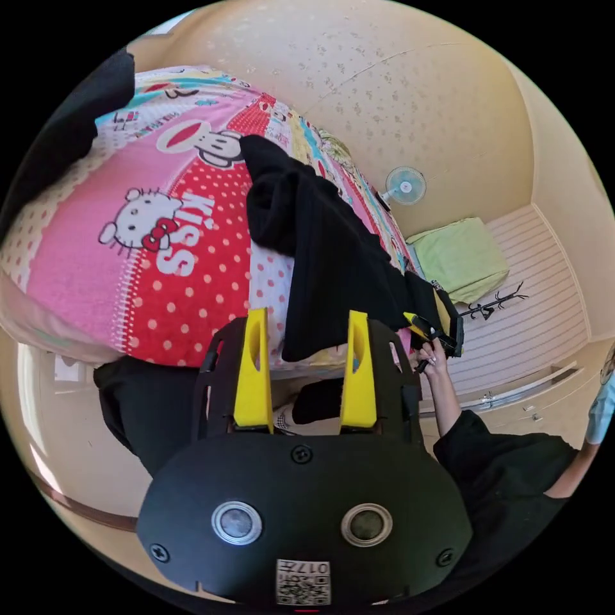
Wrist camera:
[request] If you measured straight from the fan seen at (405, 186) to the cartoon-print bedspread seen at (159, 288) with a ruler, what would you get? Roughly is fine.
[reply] 6 feet.
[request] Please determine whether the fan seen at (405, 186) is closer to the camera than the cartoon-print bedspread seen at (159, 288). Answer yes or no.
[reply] No.
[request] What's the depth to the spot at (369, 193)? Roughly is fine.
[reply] 4 feet.
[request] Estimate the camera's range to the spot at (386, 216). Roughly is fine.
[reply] 4 feet.
